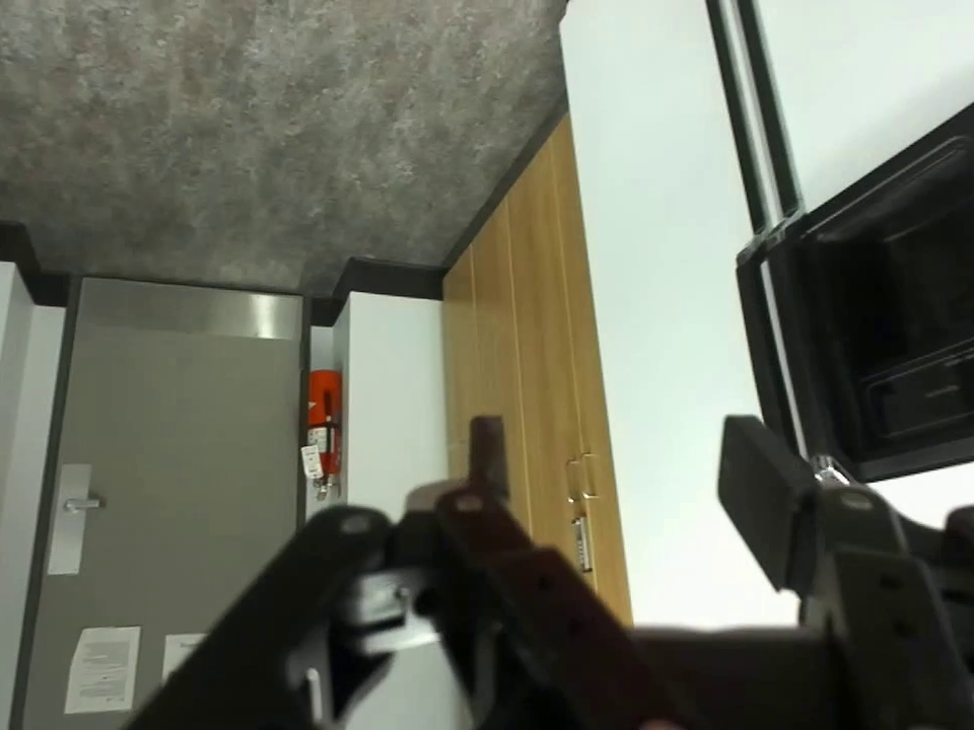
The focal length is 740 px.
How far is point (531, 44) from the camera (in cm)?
201.9
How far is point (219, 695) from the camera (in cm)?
8.4
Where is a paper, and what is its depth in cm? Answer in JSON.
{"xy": [105, 672], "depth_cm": 277.2}
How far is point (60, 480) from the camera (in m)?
2.957
